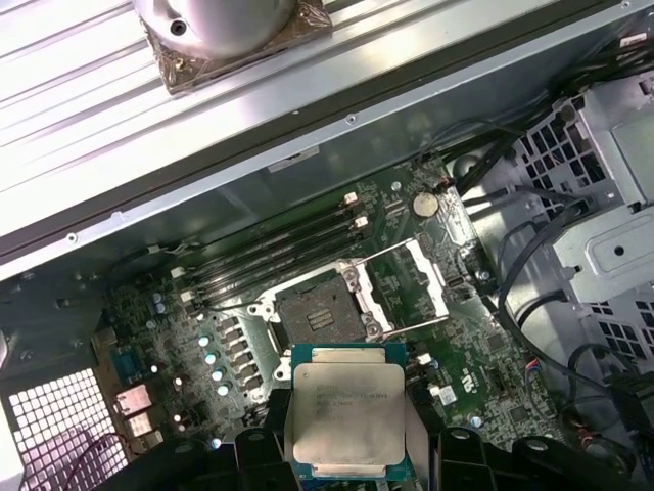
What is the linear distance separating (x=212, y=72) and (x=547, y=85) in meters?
0.27

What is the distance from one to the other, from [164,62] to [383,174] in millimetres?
217

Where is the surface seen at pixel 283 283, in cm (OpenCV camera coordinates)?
(-3.3, 2.7, 32.7)

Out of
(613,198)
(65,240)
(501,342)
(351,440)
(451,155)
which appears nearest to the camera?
(351,440)

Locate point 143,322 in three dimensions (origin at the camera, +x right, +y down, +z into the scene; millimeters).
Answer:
(-147, 59, 328)

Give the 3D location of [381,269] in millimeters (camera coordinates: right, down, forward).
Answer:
(46, 16, 327)

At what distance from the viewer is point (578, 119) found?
0.26 m

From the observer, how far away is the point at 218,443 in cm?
30.9

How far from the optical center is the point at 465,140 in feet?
1.14

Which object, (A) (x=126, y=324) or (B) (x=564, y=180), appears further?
(A) (x=126, y=324)

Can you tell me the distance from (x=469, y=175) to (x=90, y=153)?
333mm

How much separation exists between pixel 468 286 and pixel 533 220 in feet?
0.27

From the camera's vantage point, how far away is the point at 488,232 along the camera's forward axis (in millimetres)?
341

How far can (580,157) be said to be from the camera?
26.9 centimetres

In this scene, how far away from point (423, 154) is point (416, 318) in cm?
13.1

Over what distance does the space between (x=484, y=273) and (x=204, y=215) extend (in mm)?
219

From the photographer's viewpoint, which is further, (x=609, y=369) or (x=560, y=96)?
(x=609, y=369)

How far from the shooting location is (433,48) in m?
0.36

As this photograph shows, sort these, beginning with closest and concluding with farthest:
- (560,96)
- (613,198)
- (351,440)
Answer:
1. (351,440)
2. (613,198)
3. (560,96)

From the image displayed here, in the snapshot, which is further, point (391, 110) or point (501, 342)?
point (501, 342)

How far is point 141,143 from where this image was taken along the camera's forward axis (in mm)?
360

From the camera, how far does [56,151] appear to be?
358mm

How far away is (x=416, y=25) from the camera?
1.189 ft
